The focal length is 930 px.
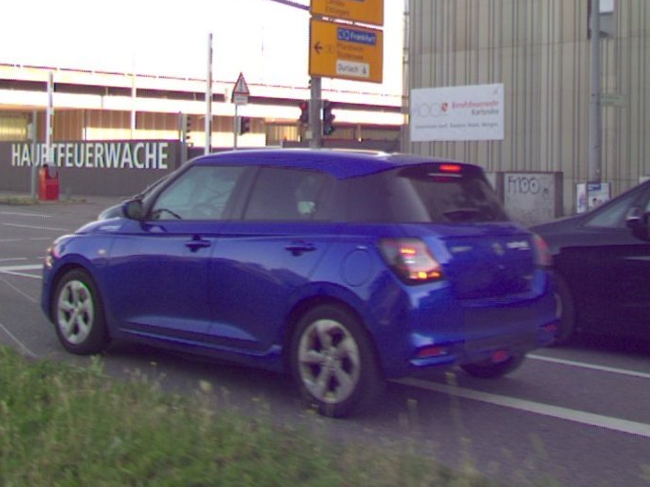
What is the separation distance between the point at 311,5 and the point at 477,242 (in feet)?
55.9

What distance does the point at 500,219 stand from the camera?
18.1ft

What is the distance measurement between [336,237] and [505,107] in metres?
22.6

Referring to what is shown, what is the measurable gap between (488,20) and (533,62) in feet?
6.37

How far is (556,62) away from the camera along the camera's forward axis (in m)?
25.6

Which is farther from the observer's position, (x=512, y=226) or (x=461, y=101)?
(x=461, y=101)

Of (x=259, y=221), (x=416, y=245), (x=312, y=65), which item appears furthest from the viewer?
(x=312, y=65)

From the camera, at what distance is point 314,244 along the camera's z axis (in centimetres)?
512

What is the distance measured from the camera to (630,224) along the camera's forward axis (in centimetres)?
708

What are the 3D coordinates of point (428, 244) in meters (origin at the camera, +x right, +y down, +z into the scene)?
(0.55, 0.00, 4.92)

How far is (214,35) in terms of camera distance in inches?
1236

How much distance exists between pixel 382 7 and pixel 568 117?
6.31 m

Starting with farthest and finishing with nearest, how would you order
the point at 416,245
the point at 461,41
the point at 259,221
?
the point at 461,41 > the point at 259,221 > the point at 416,245

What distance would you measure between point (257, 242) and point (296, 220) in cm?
31

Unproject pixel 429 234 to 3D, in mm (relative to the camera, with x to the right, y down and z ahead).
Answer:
(555, -51, 4935)

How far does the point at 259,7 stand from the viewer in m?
20.1

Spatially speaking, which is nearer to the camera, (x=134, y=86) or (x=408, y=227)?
(x=408, y=227)

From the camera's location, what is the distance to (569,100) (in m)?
25.4

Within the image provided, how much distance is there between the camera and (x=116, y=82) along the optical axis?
61437mm

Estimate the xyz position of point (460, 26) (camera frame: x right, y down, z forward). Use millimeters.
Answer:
(4114, -6336, 27554)

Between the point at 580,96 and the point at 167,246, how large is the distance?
68.9ft

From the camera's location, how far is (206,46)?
29.1 m
